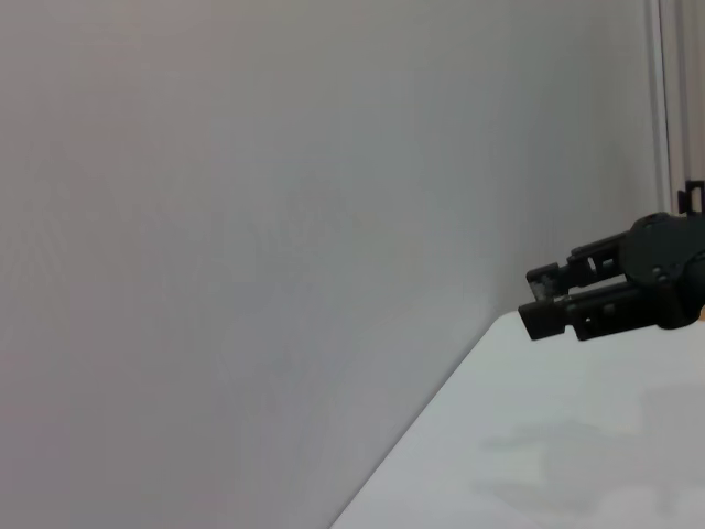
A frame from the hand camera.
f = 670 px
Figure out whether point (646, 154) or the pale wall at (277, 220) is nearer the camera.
pale wall at (277, 220)
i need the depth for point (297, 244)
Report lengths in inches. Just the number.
17.3
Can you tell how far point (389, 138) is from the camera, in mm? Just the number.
508
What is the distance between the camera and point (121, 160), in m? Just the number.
0.332
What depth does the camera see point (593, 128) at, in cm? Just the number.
82.6
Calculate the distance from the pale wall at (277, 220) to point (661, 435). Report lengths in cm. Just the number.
29.5
